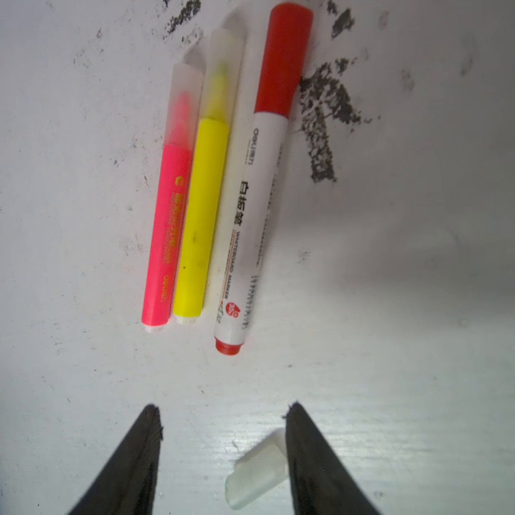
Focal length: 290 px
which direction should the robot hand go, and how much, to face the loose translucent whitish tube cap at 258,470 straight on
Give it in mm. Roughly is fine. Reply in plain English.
Needs 18 millimetres right and 74 millimetres down to point at the loose translucent whitish tube cap at 258,470.

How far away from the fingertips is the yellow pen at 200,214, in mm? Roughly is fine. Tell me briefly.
Around 86 millimetres to the yellow pen at 200,214.

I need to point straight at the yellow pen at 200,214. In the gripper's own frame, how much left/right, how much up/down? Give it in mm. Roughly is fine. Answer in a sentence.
To center the yellow pen at 200,214 on the tool axis, the gripper moves 12 millimetres left and 40 millimetres up.

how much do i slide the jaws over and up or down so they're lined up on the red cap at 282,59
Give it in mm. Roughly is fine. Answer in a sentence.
You'd go 23 millimetres right and 102 millimetres up.

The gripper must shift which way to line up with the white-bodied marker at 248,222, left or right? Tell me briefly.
Right, I think.

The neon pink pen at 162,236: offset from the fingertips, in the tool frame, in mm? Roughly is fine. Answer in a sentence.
Measured from the fingertips in the gripper's own frame, the neon pink pen at 162,236 lies 33 millimetres left, 26 millimetres up and 81 millimetres forward.

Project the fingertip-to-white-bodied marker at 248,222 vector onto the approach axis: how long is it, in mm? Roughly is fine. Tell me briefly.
About 60 millimetres.

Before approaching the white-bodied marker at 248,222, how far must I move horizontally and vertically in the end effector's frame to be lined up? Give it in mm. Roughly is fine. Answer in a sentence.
To center the white-bodied marker at 248,222 on the tool axis, the gripper moves 11 millimetres right and 42 millimetres up.

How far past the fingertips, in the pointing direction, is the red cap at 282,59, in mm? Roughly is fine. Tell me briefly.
Around 76 millimetres forward.

